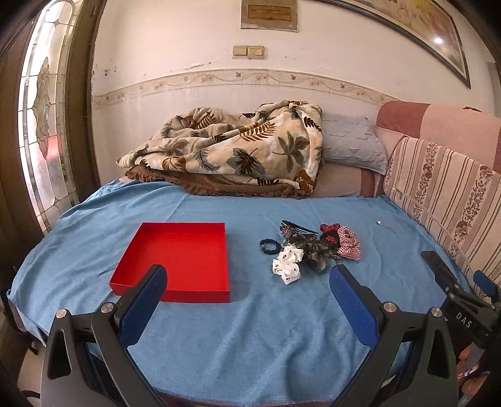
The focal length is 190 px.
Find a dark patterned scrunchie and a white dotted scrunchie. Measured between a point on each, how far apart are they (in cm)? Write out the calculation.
Dark patterned scrunchie: pixel (316, 255), depth: about 39.6 cm
White dotted scrunchie: pixel (288, 264), depth: about 35.3 cm
Gap across the image: about 7.1 cm
Depth gap = 39.6 - 35.3 = 4.3 cm
Distance = sqrt(gap across the image^2 + depth gap^2) = sqrt(7.1^2 + 4.3^2) = 8.3 cm
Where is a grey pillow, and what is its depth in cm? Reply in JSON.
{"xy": [350, 144], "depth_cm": 72.6}
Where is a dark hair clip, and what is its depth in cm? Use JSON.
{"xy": [296, 227], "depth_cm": 49.5}
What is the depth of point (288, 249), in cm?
40.1
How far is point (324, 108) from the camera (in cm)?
91.4
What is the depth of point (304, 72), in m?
0.837
